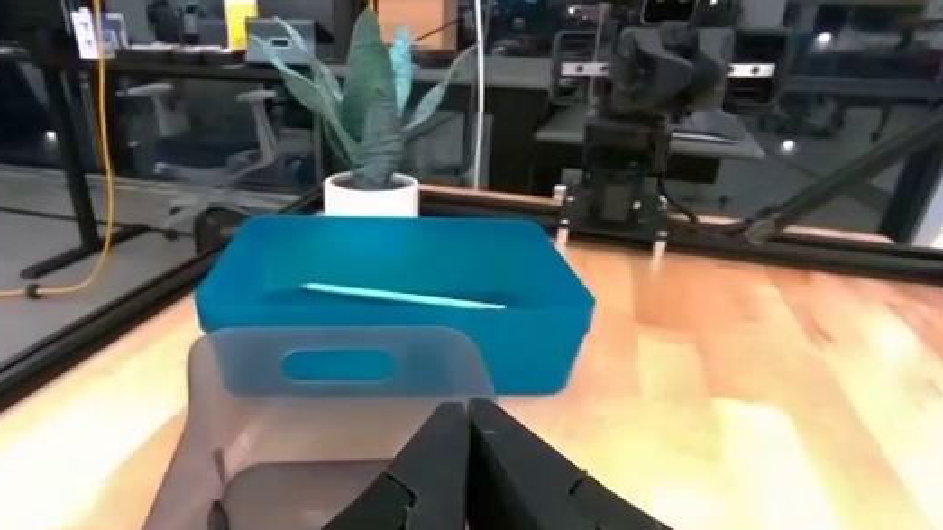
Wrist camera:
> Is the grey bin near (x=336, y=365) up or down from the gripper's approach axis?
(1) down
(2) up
1
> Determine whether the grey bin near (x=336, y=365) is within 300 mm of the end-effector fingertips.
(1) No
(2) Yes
2
